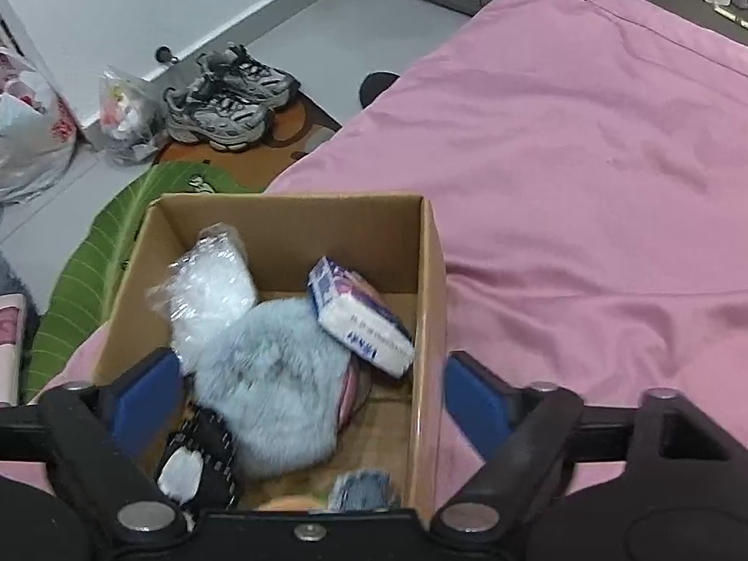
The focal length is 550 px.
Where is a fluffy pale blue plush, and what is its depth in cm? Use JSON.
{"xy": [271, 373], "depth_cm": 27.2}
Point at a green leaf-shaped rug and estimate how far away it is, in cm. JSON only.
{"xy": [86, 287], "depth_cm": 104.2}
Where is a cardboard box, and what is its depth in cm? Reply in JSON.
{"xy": [386, 236], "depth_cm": 30.3}
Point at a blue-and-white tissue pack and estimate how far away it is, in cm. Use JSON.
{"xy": [349, 307], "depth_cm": 25.9}
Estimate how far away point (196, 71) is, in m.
1.279
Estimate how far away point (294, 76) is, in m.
1.337
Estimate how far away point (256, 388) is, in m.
0.267
